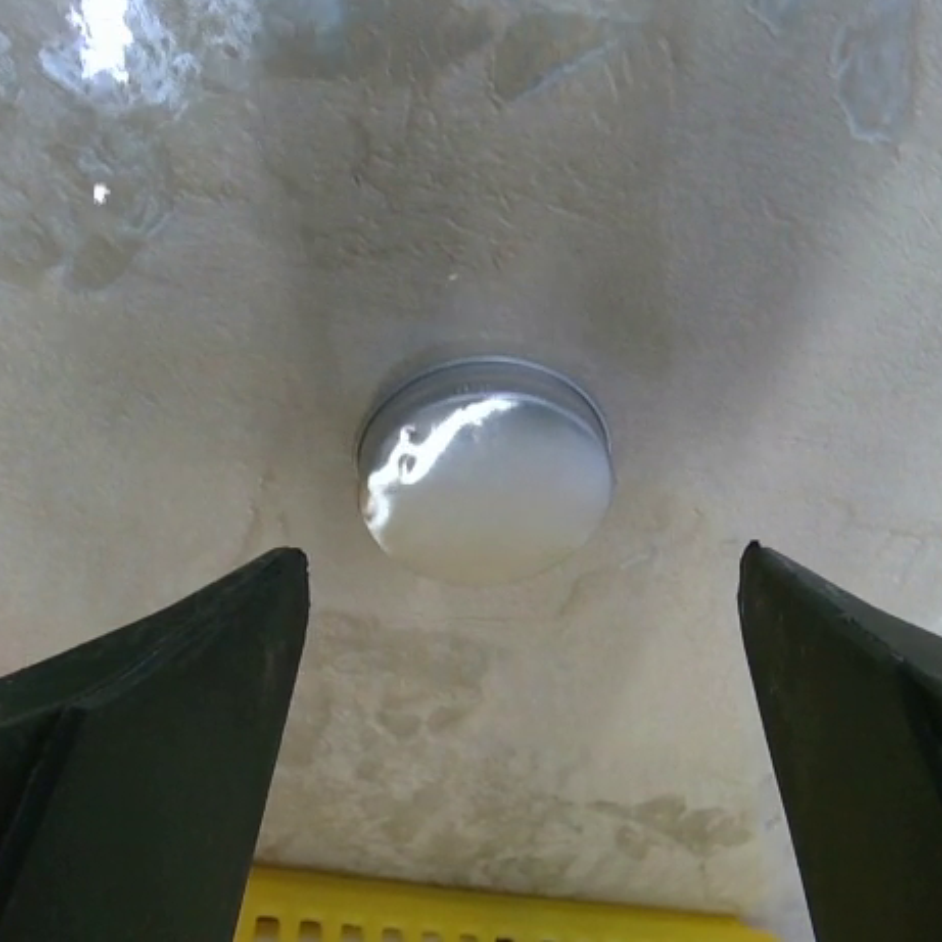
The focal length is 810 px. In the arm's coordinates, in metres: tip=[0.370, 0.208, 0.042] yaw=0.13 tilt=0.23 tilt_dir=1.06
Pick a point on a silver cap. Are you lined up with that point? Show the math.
Silver cap: pixel (487, 473)
Where the gripper would land: (505, 480)
Error right in the image ~ -0.004 m
Error up in the image ~ 0.003 m
Image right, in the arm's axes = (cos(yaw), sin(yaw)) = (cos(0.13), sin(0.13)) = (0.992, 0.130)
Image up, in the arm's axes = (-sin(yaw), cos(yaw)) = (-0.130, 0.992)
Move = error right * image right + error up * image up = -0.004 * (0.992, 0.130) + 0.003 * (-0.130, 0.992) = (-0.004, 0.002) m
New position = tip + move = (0.370, 0.208) + (-0.004, 0.002) = (0.366, 0.210) m
Length of the move = sqrt((-0.004)**2 + 0.002**2) = 0.004 m
Lined up (within 0.02 m)? 0.004 < 0.02, so yes
